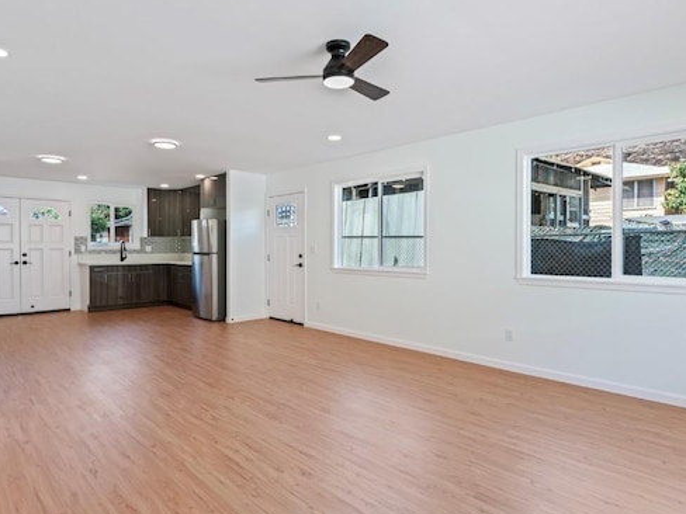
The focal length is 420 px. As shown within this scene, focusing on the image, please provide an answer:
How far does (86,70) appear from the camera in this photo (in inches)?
112

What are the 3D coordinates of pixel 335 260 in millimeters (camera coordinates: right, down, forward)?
(-122, 45, 6076)

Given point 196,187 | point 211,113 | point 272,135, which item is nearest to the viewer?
point 211,113

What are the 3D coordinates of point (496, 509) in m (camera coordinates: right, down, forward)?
(0.73, 1.20, 2.04)

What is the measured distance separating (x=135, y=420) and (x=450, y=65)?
11.0ft

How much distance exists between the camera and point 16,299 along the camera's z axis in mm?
7309

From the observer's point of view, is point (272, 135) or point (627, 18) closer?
point (627, 18)

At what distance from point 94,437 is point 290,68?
2801 mm

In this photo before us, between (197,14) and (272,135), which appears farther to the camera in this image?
(272,135)

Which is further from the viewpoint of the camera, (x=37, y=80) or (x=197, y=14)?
(x=37, y=80)

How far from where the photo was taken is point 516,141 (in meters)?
4.17

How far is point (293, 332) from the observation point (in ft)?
19.9

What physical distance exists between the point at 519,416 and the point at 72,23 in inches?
151

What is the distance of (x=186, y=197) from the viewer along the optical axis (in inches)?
346

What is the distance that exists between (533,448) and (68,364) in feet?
14.6

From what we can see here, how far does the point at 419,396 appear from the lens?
350cm

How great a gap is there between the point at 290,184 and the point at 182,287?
3344 millimetres

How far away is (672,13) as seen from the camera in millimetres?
2268

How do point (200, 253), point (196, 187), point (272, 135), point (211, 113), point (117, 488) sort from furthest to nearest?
point (196, 187)
point (200, 253)
point (272, 135)
point (211, 113)
point (117, 488)

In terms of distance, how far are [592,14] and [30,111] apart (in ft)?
14.5

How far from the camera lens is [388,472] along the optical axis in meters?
2.34

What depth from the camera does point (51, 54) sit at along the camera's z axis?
8.46ft

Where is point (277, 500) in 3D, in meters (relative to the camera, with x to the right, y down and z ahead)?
(-0.33, 1.21, 2.08)
